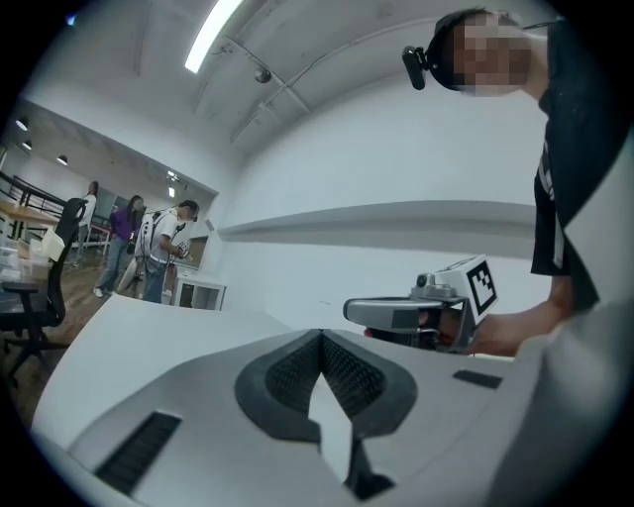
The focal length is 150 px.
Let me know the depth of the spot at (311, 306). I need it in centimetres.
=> 88.7
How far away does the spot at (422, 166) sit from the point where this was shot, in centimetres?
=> 53.1
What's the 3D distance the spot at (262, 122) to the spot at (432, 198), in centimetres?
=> 255.1
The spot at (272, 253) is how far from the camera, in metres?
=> 1.268
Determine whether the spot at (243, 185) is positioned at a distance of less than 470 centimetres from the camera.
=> Yes.
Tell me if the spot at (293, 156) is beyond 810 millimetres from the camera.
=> Yes.
